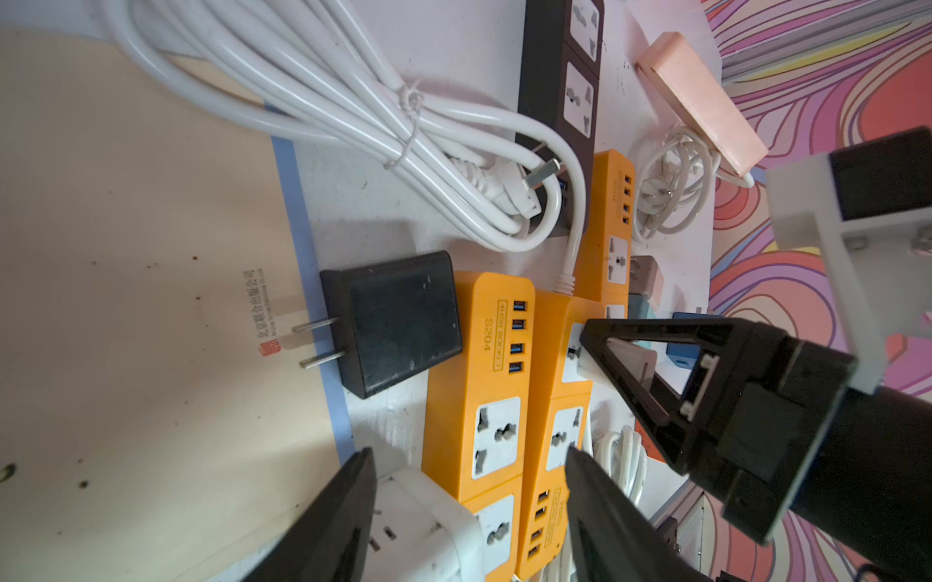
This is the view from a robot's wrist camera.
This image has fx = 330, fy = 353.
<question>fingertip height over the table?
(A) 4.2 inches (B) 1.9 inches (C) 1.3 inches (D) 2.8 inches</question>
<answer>D</answer>
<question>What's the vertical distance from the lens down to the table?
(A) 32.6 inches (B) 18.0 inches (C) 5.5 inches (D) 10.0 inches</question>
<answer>C</answer>
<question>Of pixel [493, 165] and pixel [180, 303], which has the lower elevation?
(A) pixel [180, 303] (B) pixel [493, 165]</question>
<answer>A</answer>
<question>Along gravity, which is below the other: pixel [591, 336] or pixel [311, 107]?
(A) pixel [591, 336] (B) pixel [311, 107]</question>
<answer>B</answer>
